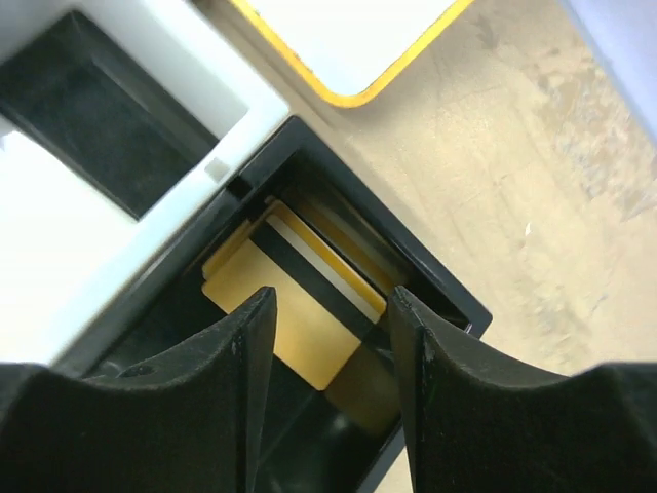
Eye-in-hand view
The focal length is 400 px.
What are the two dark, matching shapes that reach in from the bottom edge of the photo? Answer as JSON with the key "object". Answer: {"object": "gripper fingers"}
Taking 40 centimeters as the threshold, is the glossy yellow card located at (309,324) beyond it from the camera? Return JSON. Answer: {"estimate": false}
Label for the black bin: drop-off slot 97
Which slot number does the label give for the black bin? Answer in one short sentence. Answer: The label gives slot number 97.
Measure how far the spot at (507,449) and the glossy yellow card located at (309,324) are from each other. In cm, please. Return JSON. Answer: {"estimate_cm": 16.6}
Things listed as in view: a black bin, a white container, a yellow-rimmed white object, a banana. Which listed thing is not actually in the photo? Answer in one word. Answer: Banana
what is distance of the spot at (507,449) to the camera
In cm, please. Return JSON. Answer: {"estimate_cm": 5.6}
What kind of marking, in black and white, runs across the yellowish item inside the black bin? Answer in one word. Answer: Stripes
